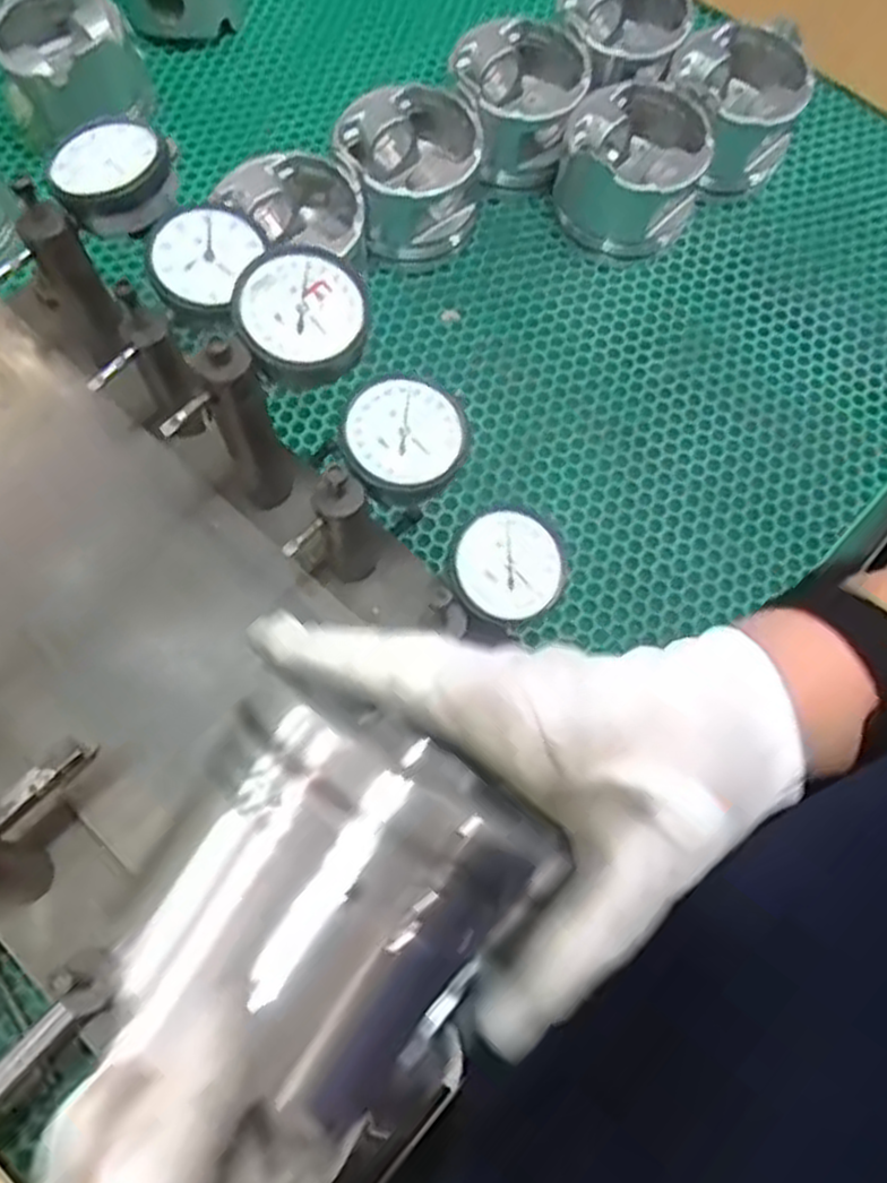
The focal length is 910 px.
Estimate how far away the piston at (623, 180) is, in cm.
67.0
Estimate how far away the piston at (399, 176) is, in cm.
65.8
